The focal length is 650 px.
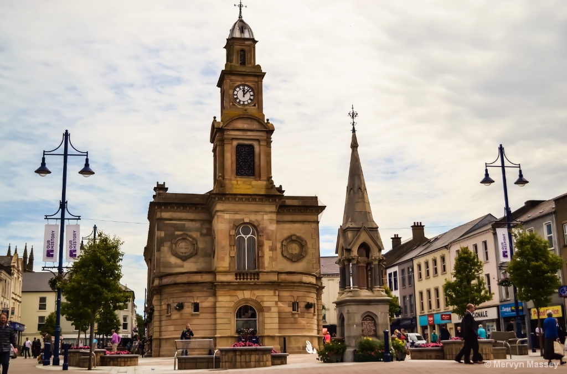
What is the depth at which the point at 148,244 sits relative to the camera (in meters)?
70.4

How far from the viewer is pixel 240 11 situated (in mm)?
57875

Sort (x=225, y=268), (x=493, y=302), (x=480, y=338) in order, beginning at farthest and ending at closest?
(x=493, y=302) > (x=225, y=268) > (x=480, y=338)

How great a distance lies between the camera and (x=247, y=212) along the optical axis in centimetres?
4941

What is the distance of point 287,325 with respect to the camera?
47719 millimetres

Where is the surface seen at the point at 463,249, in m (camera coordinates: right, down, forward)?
(12.56, 4.35, 45.09)

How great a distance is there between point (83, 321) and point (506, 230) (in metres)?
30.8

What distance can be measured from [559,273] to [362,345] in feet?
84.9

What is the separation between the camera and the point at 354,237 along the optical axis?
1182 inches

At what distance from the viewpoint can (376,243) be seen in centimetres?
3005

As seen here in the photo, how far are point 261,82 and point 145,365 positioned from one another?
2868 cm

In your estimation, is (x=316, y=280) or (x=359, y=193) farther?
(x=316, y=280)

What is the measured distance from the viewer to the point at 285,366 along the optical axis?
1025 inches

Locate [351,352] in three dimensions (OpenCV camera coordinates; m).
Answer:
(2.98, 7.23, 28.12)

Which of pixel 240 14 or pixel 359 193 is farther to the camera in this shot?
pixel 240 14

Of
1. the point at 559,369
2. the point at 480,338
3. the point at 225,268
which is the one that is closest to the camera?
the point at 559,369

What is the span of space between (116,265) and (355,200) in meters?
12.2

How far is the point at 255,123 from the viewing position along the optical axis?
52.5 m

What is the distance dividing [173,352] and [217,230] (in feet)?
30.6

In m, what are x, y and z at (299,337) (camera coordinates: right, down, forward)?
(1.20, 11.10, 47.44)

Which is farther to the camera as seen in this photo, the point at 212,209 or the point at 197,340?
the point at 212,209

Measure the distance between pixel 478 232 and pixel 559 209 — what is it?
11.7 m

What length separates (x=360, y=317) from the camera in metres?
28.9
